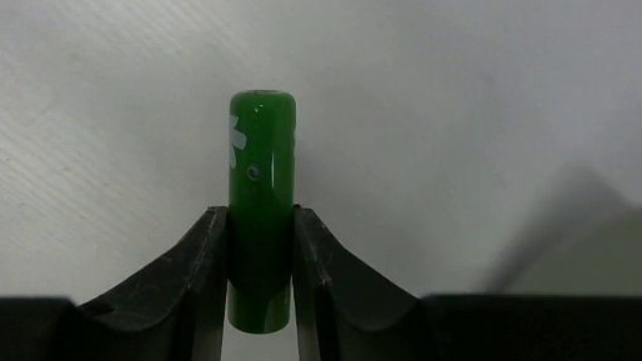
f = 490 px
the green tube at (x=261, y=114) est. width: 1.7 centimeters.
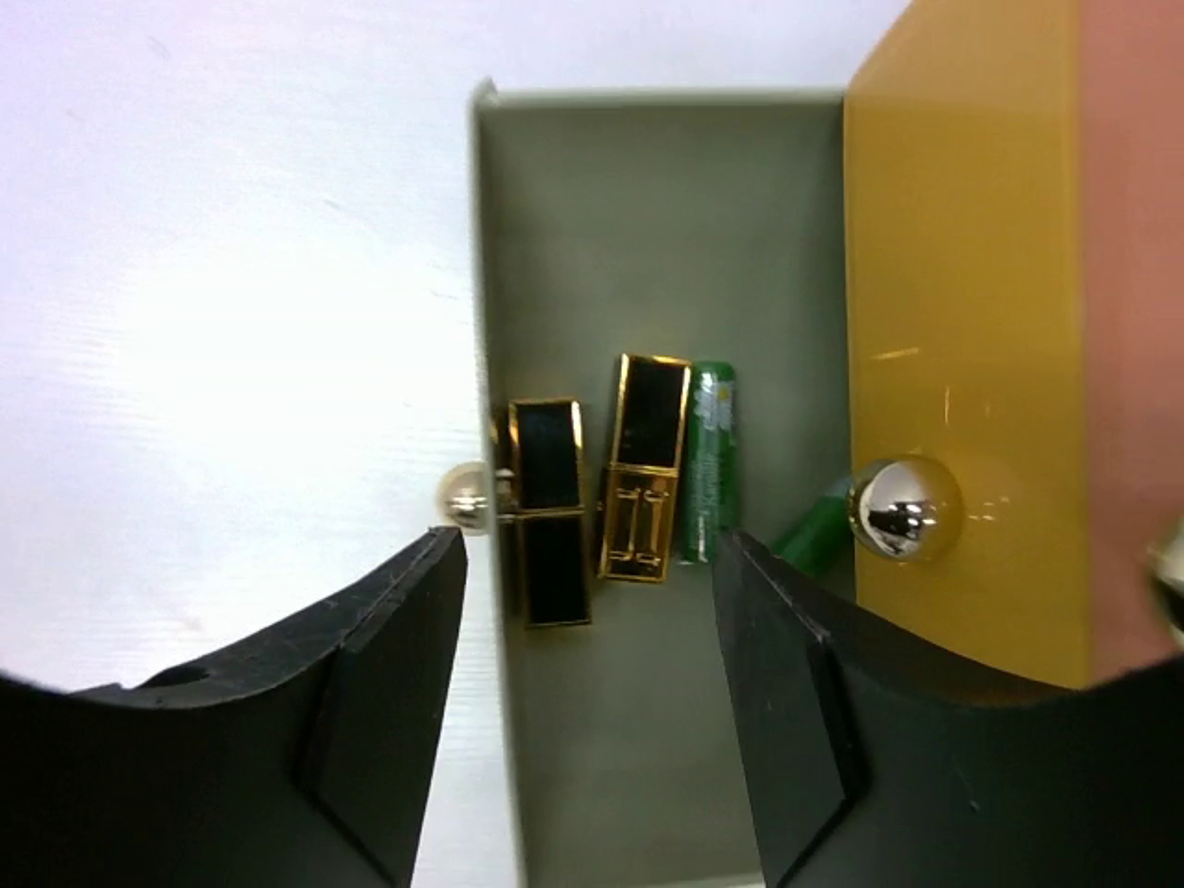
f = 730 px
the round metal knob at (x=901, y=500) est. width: 2.2 centimeters.
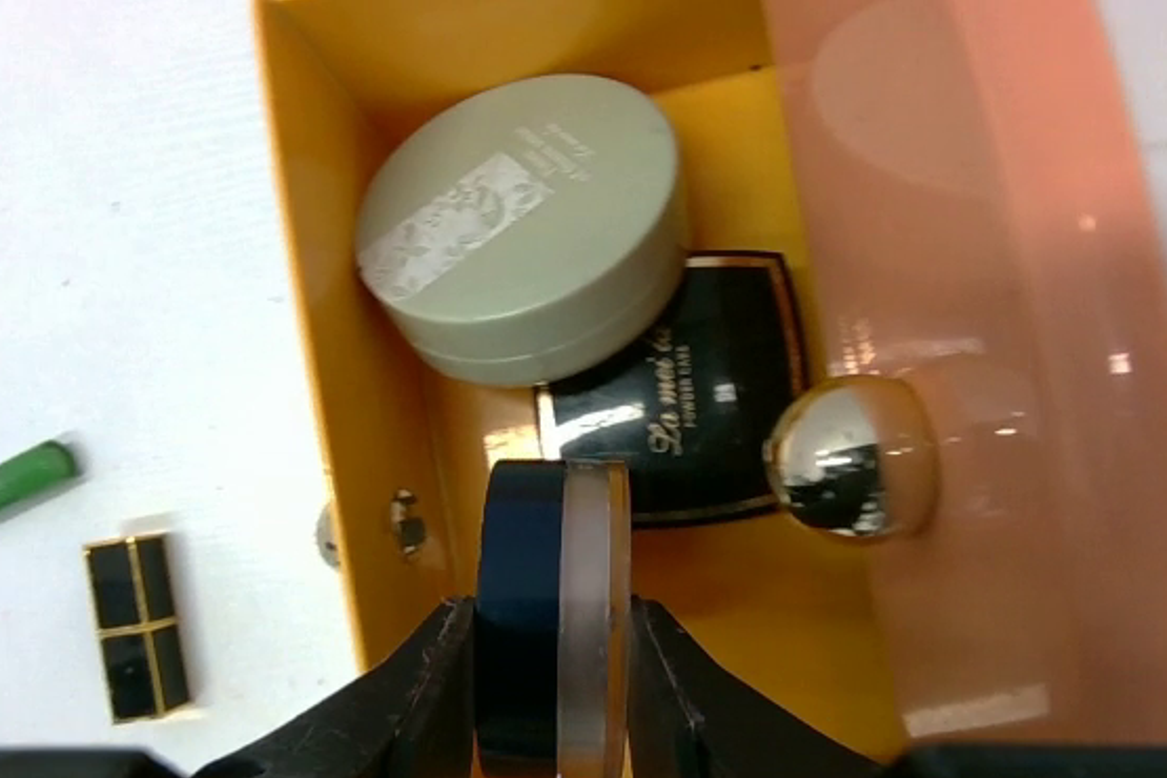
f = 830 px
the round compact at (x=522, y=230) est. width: 7.2 centimeters.
